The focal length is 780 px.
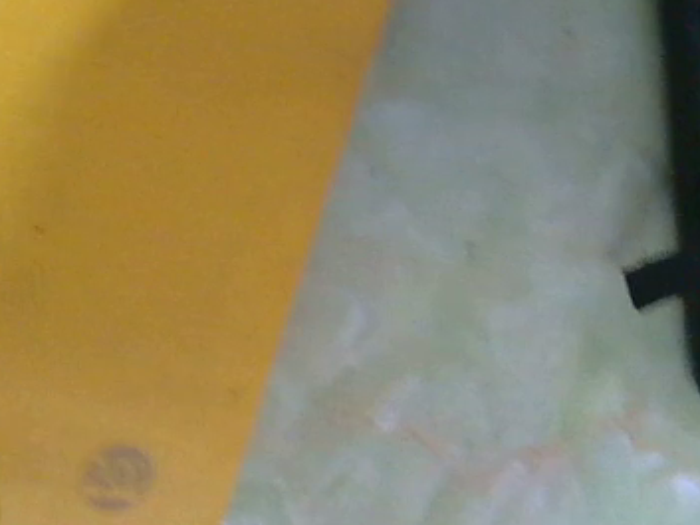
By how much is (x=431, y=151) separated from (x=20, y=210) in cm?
7.1

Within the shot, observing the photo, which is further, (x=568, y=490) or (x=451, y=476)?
(x=568, y=490)

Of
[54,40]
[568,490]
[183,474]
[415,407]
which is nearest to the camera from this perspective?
[54,40]

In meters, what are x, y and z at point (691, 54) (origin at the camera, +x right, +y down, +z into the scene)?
(0.070, -0.043, 0.155)

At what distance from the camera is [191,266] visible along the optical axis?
0.118 m

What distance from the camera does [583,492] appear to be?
7.43 inches

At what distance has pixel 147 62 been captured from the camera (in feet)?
0.350

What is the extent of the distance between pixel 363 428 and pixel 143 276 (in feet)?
0.183

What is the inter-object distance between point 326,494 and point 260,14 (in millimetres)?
87

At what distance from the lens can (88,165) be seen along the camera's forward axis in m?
0.106

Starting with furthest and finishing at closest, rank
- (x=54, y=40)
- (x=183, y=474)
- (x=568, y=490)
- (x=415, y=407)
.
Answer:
1. (x=568, y=490)
2. (x=415, y=407)
3. (x=183, y=474)
4. (x=54, y=40)

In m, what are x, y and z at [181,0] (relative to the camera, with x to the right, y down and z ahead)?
(-0.024, -0.037, 0.107)

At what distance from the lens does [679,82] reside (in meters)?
0.162

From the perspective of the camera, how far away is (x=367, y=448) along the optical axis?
151 mm

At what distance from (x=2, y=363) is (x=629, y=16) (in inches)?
5.27

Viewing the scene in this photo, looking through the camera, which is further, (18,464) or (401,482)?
(401,482)

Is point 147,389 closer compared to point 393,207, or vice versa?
point 147,389

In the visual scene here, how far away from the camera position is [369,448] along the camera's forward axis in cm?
15.1

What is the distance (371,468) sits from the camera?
0.501 feet

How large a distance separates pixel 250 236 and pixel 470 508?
0.275 feet

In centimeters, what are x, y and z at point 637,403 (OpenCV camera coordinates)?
(7.0, 3.4, 19.1)

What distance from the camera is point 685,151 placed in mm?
168
